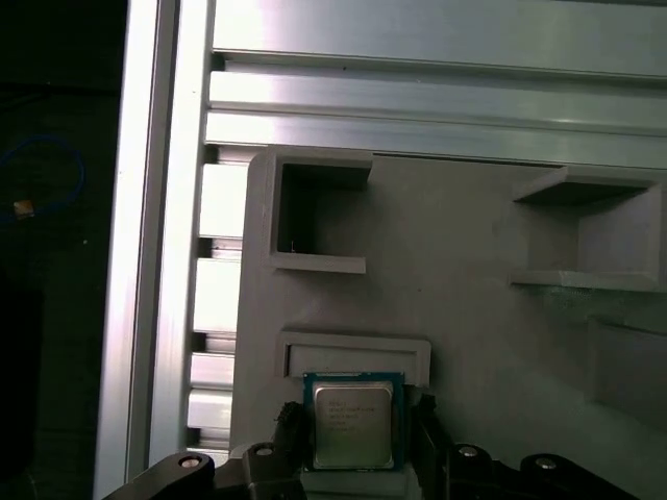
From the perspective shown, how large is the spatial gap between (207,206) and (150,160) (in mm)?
31

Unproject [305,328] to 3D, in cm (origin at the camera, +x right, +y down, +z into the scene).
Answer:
(-1.0, 2.9, 16.3)

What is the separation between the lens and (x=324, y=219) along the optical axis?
170mm

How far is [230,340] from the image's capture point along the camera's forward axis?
174 mm

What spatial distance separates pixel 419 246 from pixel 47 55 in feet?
4.208

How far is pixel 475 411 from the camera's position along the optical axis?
16.6cm

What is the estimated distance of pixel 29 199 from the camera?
1035 millimetres

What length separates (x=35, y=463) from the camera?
3.313ft

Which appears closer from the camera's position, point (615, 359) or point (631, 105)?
point (615, 359)

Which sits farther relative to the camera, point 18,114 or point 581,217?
point 18,114

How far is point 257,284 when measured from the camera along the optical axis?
16.8cm

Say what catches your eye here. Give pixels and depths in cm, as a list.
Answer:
- cpu (353, 422): 15.1 cm

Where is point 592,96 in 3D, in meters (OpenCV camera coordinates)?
(0.114, -0.070, 0.178)

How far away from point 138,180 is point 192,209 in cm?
2.6

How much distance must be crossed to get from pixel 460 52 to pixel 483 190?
0.062 m

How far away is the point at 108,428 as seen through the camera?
0.172 m

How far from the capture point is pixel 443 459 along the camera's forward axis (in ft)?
0.373

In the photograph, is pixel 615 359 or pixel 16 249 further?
pixel 16 249
